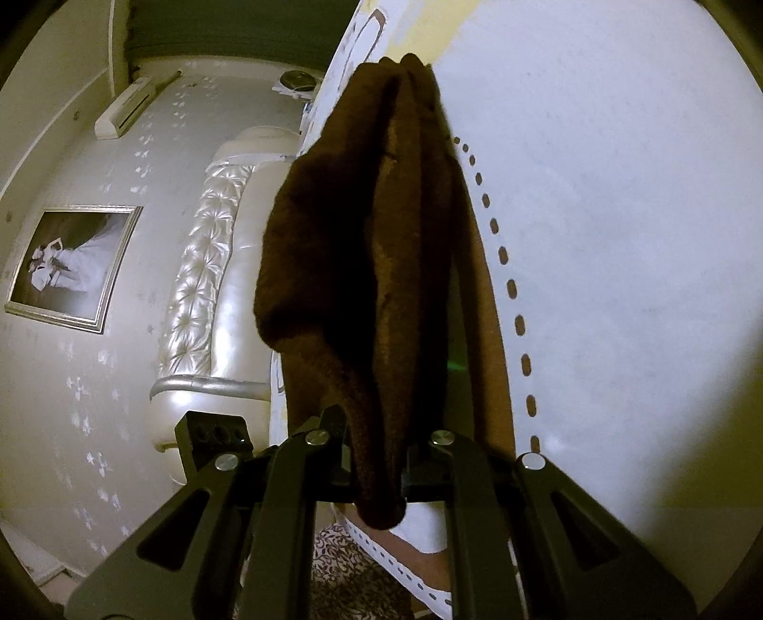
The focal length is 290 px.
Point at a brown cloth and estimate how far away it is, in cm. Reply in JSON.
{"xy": [324, 306], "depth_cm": 10.4}
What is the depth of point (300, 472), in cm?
6.5
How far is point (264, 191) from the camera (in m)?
1.309
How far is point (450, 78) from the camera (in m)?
0.116
